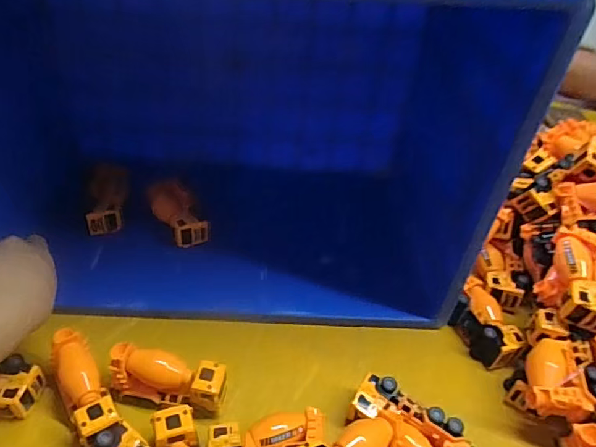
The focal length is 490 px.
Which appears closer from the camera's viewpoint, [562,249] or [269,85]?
[562,249]

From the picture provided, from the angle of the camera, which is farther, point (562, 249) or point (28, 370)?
point (562, 249)

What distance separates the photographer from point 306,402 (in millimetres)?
470

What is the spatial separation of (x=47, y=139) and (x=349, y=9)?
0.390m

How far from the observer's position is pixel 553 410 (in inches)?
17.24

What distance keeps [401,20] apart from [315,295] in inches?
13.37

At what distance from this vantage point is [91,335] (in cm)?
48.0

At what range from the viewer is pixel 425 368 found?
0.523m

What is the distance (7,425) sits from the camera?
41.6cm

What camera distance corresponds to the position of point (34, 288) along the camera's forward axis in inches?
15.03

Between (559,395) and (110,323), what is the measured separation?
427 mm

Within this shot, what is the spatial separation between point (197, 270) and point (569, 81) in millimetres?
916

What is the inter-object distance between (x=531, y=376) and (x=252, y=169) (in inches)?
17.47

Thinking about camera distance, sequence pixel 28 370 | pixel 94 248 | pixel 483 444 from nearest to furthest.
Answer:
pixel 28 370
pixel 483 444
pixel 94 248

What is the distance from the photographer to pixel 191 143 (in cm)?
68.7

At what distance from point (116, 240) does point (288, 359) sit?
0.255 metres

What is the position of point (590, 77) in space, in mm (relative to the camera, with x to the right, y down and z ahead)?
(588, -295, 1032)

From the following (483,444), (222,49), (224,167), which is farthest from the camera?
(224,167)

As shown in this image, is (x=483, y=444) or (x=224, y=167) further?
(x=224, y=167)

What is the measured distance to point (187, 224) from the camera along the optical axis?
57.2 cm

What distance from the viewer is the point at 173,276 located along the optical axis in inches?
22.32

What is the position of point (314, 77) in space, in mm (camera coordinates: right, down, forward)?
(21, -196, 658)

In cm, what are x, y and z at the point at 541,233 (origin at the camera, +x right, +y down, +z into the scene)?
(26.8, 1.1, 56.1)
